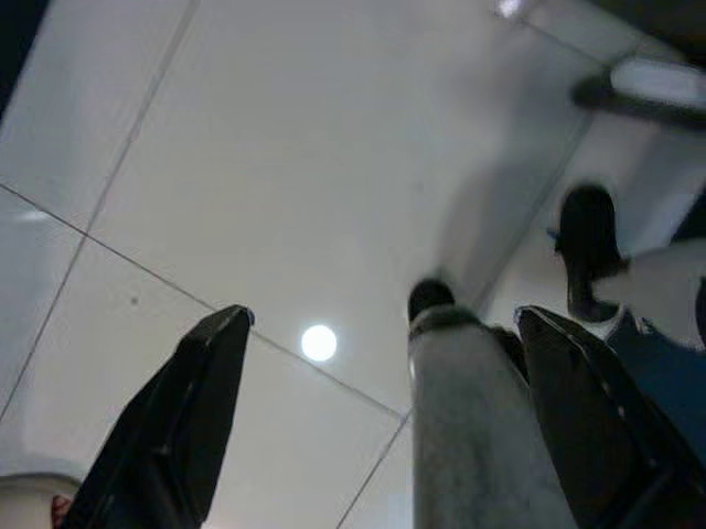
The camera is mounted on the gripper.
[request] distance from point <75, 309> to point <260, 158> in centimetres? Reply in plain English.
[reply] I get 37.9 cm.
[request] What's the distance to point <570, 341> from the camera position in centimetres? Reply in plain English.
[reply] About 8.7 cm from the camera.
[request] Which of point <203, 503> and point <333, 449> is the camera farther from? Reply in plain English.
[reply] Point <333, 449> sits farther back.
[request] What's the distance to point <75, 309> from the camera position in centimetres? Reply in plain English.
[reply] Depth: 70.3 cm.
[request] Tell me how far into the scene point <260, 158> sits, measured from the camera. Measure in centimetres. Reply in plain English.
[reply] Somewhere near 65.7 cm.
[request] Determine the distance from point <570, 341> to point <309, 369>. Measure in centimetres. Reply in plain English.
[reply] About 62.1 cm.
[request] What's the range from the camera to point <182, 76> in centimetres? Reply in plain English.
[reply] It's roughly 65.9 cm from the lens.
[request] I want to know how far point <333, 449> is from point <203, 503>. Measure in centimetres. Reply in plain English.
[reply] I get 65.4 cm.
